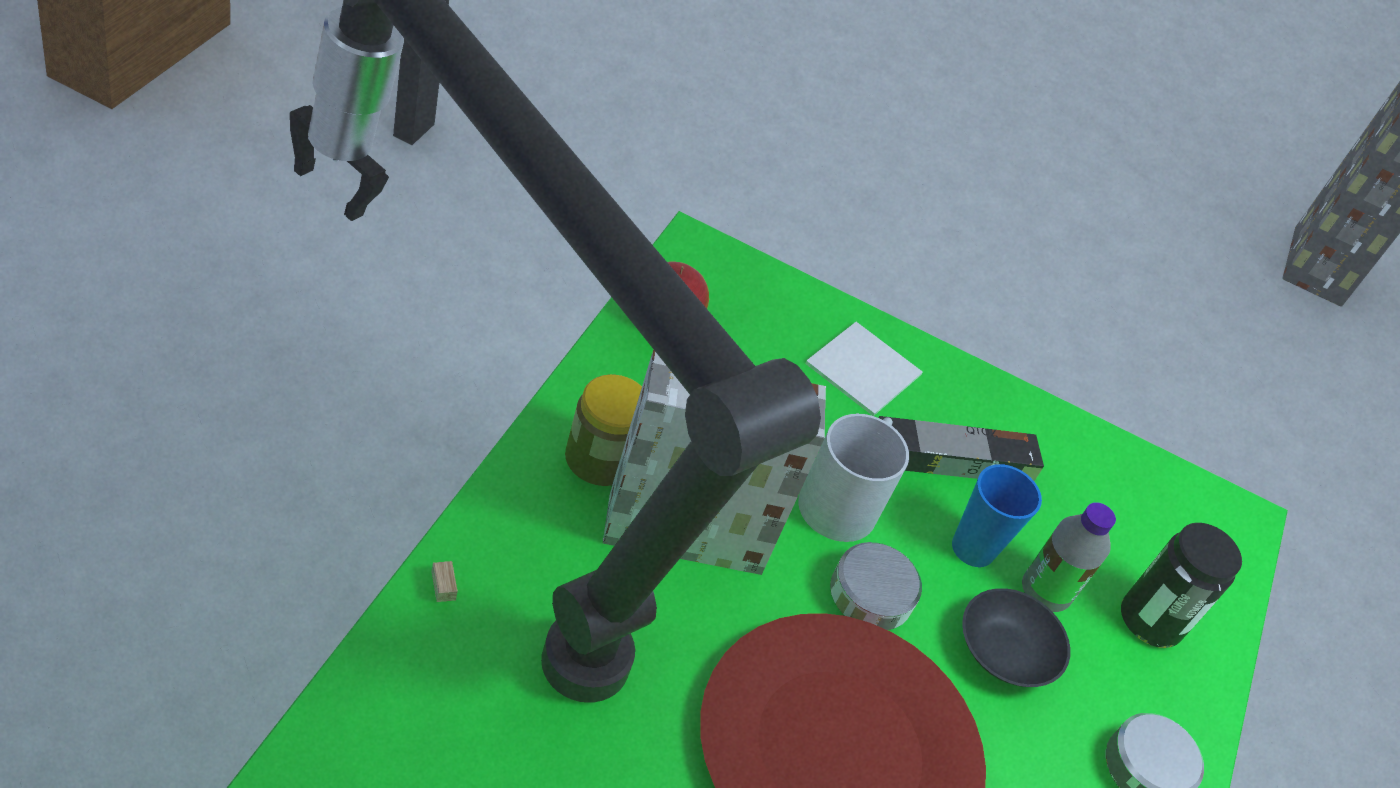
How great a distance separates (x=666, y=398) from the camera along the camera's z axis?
1261 mm

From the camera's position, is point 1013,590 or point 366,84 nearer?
point 366,84

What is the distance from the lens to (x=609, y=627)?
3.998 feet

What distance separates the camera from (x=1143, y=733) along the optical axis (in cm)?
136.8

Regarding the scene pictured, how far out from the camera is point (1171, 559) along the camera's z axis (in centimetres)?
141.4

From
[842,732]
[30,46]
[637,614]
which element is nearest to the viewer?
[637,614]

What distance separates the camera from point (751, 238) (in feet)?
10.20

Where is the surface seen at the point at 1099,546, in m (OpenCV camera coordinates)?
(0.385, 0.147, 1.414)

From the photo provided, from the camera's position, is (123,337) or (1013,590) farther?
(123,337)

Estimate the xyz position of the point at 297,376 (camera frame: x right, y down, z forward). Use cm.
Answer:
(-71.1, -3.1, 259.3)

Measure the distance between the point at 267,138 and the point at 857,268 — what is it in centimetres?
124.6

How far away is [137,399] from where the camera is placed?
8.148 feet

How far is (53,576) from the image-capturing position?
223.6 cm

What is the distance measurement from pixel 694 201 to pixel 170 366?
1.15m

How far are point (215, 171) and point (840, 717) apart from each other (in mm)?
2015

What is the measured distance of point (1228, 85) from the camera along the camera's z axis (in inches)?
155.76

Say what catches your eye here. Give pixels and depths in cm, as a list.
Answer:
- can (1153,754): 135.5 cm
- tile (864,368): 164.3 cm

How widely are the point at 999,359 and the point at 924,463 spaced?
1539 mm
